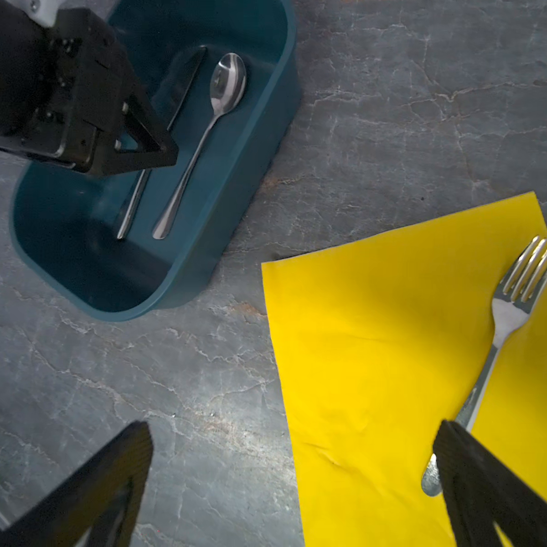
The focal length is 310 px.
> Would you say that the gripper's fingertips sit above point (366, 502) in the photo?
Yes.
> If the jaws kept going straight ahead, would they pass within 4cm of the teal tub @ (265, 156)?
No
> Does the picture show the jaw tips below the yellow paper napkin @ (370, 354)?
Yes.
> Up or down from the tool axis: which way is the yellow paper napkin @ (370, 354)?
Move the gripper down.
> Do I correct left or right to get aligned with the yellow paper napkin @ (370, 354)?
Easy: right.
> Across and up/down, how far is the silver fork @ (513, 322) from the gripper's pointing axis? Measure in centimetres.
Shift 14.3cm to the right and 3.2cm down.
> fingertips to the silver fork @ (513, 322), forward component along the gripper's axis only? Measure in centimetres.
Still 9.6cm.
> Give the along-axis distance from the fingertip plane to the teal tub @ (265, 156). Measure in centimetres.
18.8cm in the pointing direction.
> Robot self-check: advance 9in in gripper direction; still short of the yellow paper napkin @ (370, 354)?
No
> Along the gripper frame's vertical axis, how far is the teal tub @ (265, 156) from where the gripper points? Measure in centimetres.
The gripper should go 4.9cm up.
